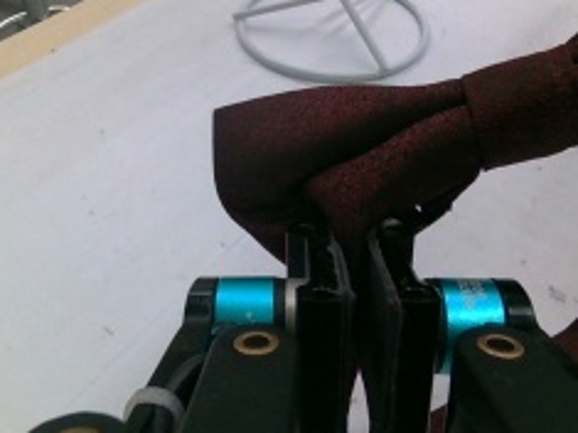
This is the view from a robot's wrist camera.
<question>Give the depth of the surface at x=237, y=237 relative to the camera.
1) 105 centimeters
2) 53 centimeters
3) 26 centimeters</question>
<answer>3)</answer>
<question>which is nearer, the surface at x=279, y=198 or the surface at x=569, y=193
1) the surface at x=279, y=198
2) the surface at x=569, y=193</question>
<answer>1)</answer>
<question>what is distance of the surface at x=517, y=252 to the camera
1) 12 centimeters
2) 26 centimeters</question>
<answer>2)</answer>
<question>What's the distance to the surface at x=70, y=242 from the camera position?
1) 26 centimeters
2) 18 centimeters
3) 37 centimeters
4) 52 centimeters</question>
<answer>1)</answer>
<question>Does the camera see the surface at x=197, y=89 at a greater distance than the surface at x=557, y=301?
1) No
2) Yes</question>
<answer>2)</answer>
